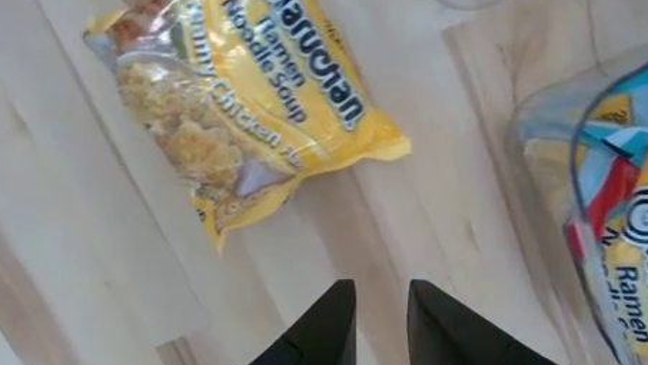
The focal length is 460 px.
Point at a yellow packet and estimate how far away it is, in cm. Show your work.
Position in the image: (223, 53)
Edges: (159, 144), (336, 33)
Span in pixels = √((336 − 159)² + (144 − 33)²) = 209 px
Real span ≈ 10.6 cm
Depth = focal length × real span / span in pixels = 460 × 10.6 / 209 = 23.3 cm
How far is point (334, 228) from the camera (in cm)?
28.6
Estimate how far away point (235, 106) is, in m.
0.235
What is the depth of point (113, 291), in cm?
29.7
